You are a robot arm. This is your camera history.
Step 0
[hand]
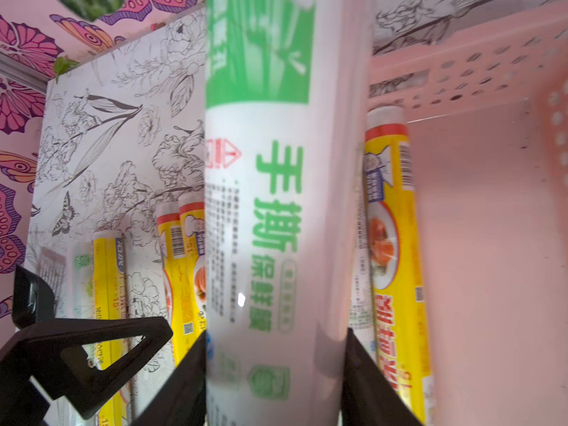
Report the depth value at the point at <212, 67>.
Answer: Around 0.06 m.
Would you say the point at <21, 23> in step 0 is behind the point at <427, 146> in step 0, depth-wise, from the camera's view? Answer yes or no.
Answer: Yes.
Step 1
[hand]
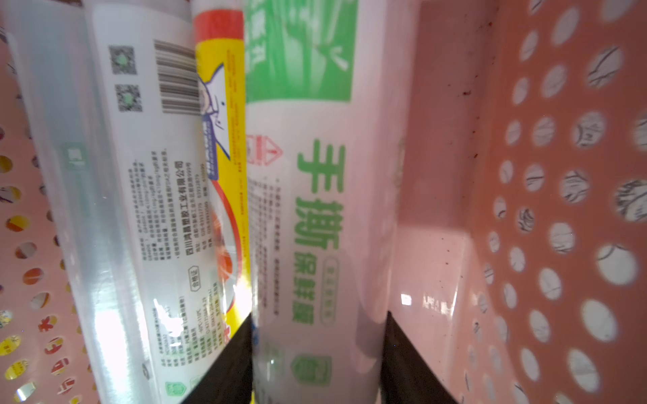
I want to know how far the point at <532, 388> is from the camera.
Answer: Looks like 0.08 m.
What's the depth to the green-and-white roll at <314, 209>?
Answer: That's 0.06 m.
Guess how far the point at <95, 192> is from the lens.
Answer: 0.12 m from the camera.
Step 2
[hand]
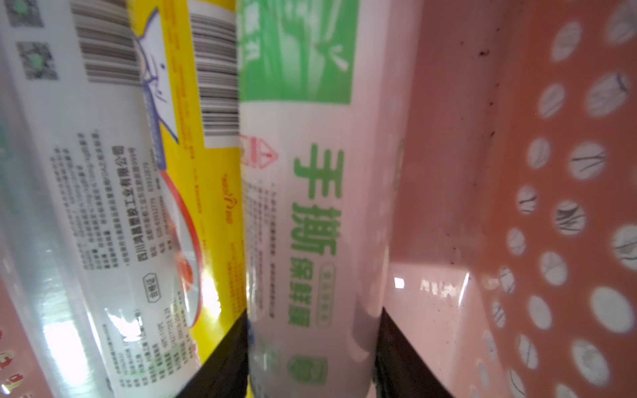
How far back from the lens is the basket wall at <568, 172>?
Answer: About 0.06 m from the camera.
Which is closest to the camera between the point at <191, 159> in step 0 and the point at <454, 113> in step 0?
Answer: I'd say the point at <454, 113> in step 0.
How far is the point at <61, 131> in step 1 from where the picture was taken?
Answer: About 0.11 m from the camera.
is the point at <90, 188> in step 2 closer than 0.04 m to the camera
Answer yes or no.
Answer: No.
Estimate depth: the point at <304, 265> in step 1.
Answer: Maybe 0.06 m.
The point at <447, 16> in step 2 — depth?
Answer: 0.08 m or so.
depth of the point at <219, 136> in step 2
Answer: Depth: 0.08 m.
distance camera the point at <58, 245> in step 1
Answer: Depth: 0.14 m.
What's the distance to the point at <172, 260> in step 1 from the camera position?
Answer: 0.11 m or so.
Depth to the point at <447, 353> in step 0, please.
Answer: About 0.21 m.
